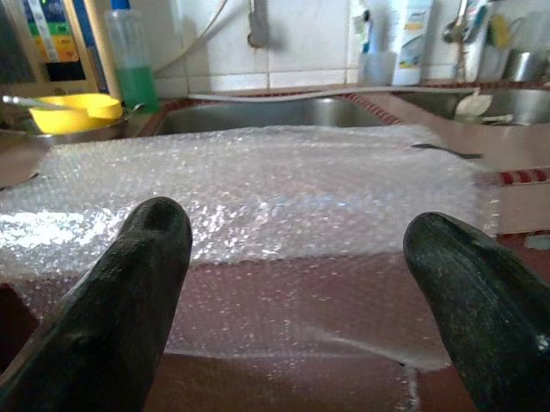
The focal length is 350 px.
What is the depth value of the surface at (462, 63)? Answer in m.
~0.825 meters
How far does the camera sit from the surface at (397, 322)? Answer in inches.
~15.9 inches
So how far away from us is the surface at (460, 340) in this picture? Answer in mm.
~77 millimeters
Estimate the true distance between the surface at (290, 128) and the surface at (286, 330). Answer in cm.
~25.4 centimeters
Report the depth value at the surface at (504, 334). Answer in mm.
~63 millimeters
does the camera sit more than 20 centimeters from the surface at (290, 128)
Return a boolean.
True
